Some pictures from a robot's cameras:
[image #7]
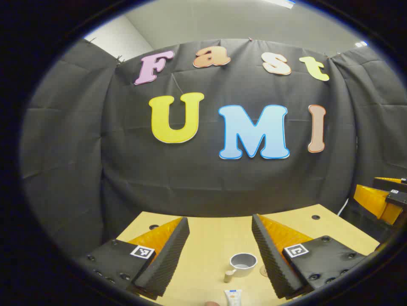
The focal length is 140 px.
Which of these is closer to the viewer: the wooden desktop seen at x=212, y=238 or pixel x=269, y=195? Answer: Closer: the wooden desktop seen at x=212, y=238
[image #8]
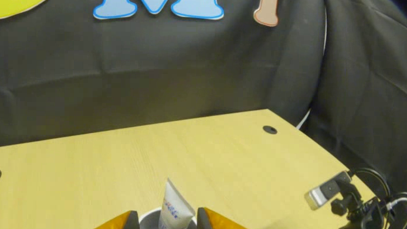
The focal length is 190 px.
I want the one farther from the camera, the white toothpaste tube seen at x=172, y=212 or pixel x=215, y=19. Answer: It's pixel x=215, y=19.
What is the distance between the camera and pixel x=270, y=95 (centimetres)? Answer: That's 88.2 centimeters.
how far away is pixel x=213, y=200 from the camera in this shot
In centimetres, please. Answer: It's roughly 33.8 centimeters from the lens.
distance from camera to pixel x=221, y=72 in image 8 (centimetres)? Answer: I'd estimate 69.5 centimeters.
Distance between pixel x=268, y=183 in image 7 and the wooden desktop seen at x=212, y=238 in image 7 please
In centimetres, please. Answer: They're about 39.4 centimeters apart.
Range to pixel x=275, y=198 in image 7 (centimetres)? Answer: It's about 58.7 centimeters away.
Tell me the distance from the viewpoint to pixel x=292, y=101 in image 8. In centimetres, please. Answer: 89.5 centimeters from the camera.
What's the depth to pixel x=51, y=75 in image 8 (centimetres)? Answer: Somewhere near 40.6 centimeters.
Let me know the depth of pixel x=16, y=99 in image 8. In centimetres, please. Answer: Approximately 35.4 centimeters.
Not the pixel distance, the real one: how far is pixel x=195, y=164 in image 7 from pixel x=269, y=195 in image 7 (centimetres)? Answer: About 41.7 centimeters apart.
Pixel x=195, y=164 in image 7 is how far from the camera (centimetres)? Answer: Close to 65.2 centimeters.
